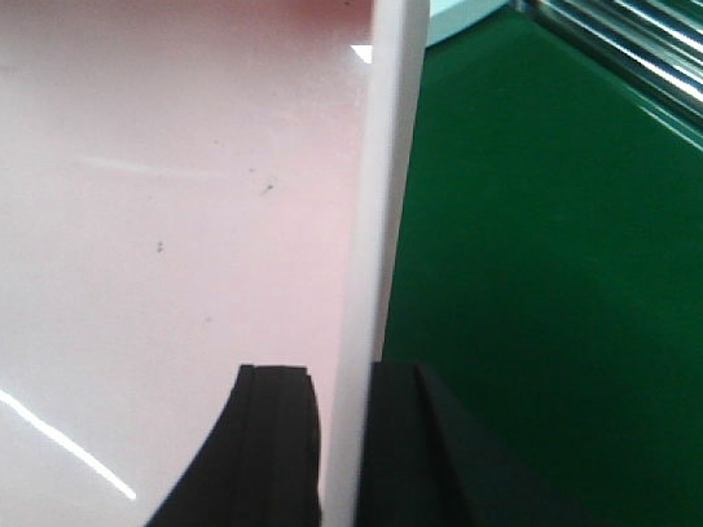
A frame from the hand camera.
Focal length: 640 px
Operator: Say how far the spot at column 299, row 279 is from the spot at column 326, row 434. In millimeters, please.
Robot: 110 millimeters.
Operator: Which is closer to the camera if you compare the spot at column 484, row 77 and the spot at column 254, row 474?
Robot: The spot at column 254, row 474.
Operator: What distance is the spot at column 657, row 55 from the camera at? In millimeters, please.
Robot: 473 millimeters.
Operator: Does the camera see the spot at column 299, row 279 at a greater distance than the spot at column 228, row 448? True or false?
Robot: True.
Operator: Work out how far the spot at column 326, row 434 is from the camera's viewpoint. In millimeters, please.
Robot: 93 millimeters.
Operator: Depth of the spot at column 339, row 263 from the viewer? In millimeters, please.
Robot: 207 millimeters.
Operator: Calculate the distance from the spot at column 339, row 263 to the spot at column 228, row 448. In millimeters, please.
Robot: 127 millimeters.
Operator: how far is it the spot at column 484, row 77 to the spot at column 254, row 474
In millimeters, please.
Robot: 457 millimeters.
